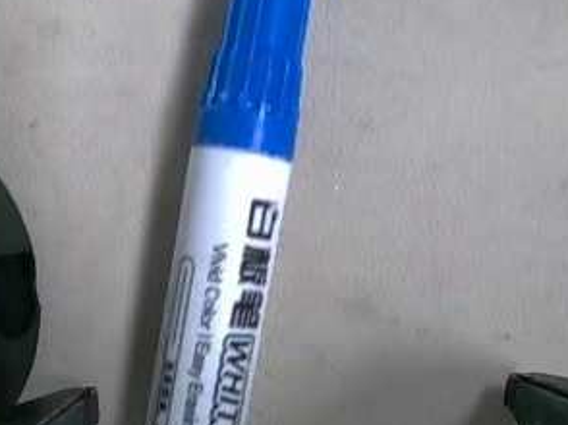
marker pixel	(207, 339)
